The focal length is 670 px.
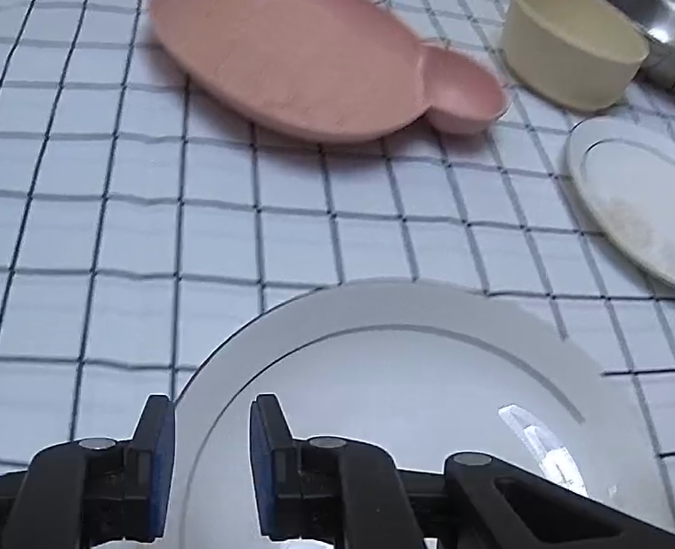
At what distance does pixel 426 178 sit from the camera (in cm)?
37.8

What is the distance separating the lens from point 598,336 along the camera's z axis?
333 mm

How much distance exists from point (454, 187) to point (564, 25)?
0.747 feet

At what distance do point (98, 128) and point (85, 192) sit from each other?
5.0cm

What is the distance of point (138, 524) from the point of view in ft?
0.31

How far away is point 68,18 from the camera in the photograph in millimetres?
405

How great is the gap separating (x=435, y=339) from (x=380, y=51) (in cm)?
22.6

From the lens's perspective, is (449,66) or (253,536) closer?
(253,536)

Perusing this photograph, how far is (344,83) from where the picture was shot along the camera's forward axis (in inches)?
16.27

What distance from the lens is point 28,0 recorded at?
1.348 feet

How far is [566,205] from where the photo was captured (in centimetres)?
39.4

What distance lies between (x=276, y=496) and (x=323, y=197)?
258 mm

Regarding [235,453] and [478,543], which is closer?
[478,543]

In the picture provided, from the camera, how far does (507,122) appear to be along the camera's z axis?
43.6 centimetres

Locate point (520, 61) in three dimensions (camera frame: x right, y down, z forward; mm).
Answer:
(138, -151, 457)

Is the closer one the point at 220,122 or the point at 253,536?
the point at 253,536

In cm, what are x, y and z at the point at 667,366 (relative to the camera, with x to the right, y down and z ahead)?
(18.3, 5.0, 33.2)

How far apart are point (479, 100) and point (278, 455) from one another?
0.34 m

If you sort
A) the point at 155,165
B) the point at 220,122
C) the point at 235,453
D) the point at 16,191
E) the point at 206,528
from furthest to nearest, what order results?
the point at 220,122, the point at 155,165, the point at 16,191, the point at 235,453, the point at 206,528

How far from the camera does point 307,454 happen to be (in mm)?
108

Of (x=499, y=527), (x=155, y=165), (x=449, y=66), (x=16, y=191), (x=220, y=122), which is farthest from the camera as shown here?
(x=449, y=66)

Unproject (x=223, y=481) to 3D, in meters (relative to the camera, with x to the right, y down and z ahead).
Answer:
(-0.038, 0.073, 0.223)

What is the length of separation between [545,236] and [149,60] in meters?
0.26
